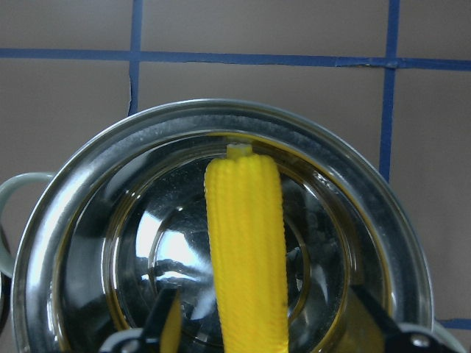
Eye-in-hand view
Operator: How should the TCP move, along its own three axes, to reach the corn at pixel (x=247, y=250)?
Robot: Left 0.2 in, up 0.0 in and forward 2.8 in.
